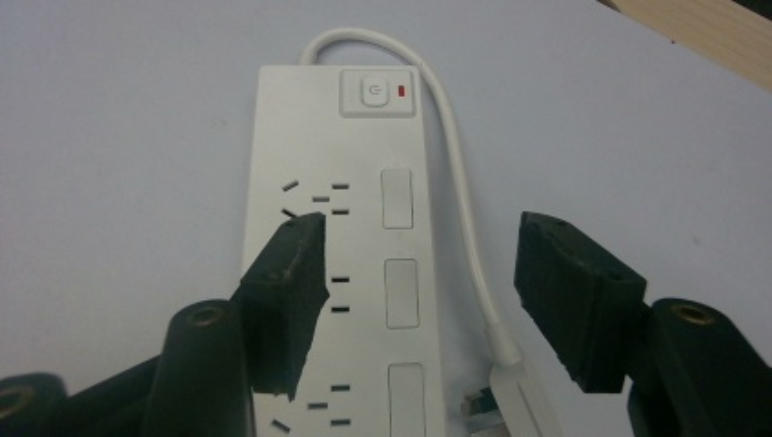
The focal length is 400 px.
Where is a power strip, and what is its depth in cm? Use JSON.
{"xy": [339, 152], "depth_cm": 19.2}
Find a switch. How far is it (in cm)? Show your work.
Location: (401, 268)
Edges: (401, 259), (401, 326)
Size in the image = 326 - 259 = 67 px
Actual size ≈ 2.9 cm
Distance from the camera = focal length × actual size / size in the image = 400 × 2.9 / 67 = 17.3 cm
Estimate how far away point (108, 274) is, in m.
0.19
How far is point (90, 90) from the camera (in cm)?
22.4
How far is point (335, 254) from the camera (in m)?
0.18
